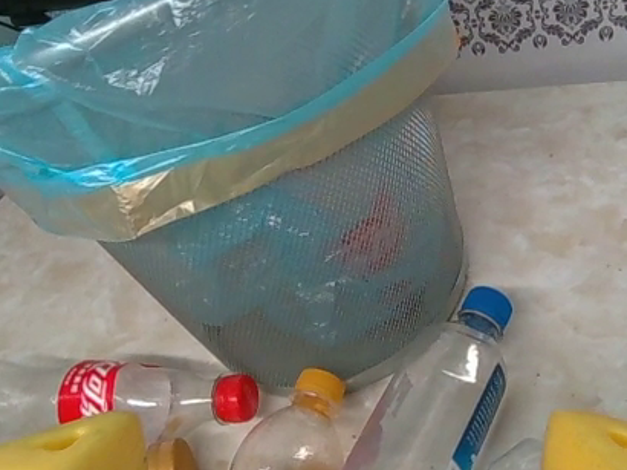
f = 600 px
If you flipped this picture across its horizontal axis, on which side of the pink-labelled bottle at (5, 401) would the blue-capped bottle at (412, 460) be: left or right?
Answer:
right
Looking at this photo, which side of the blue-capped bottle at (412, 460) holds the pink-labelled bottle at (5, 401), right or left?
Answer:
left
